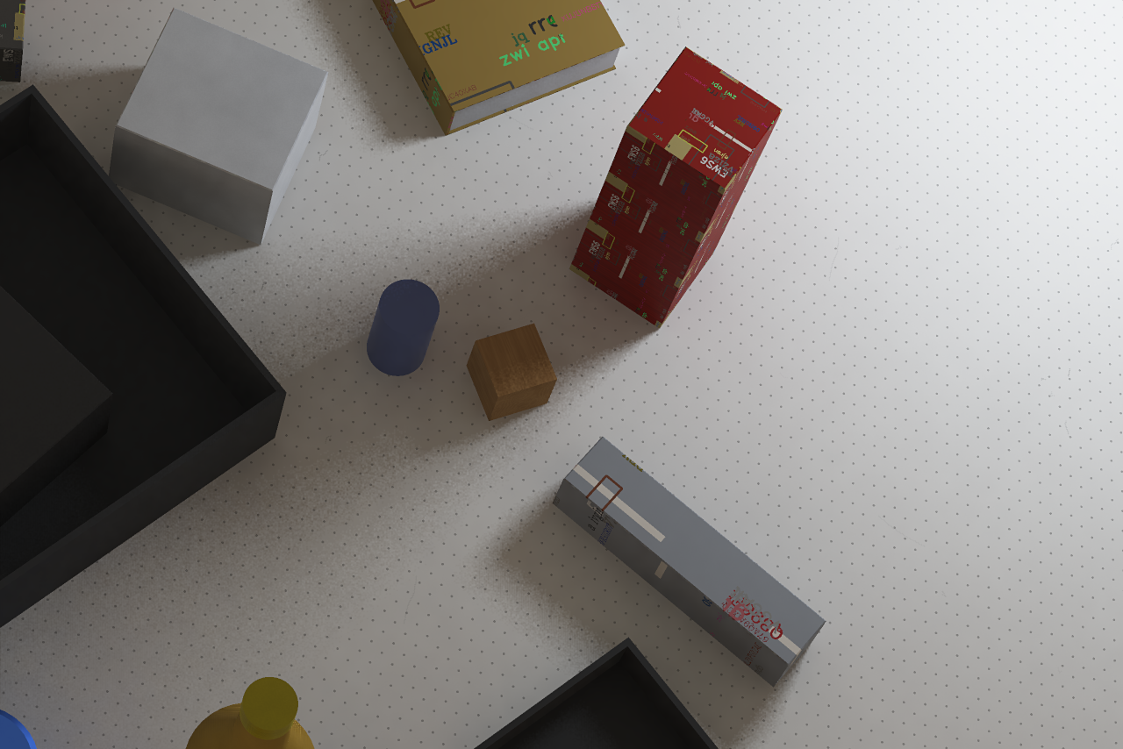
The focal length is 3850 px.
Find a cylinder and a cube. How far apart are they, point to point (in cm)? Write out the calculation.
Cylinder: at (403, 327), depth: about 241.7 cm
Cube: at (511, 372), depth: about 244.6 cm
Gap across the image: about 7.4 cm
Depth gap = 244.6 - 241.7 = 2.9 cm
Straight-line distance = sqrt(gap across the image^2 + depth gap^2) = sqrt(7.4^2 + 2.9^2) = 7.9 cm
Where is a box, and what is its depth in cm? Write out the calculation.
Location: (217, 125)
Opposite edges: (180, 211), (251, 40)
Apparent size = sqrt((251 - 180)^2 + (211 - 40)^2) = 185 px
Real size: about 12.1 cm
Depth = focal length * real size / apparent size = 3850 * 12.1 / 185 = 251.8 cm
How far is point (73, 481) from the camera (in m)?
2.408
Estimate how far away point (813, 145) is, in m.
2.593
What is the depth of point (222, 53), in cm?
245.3
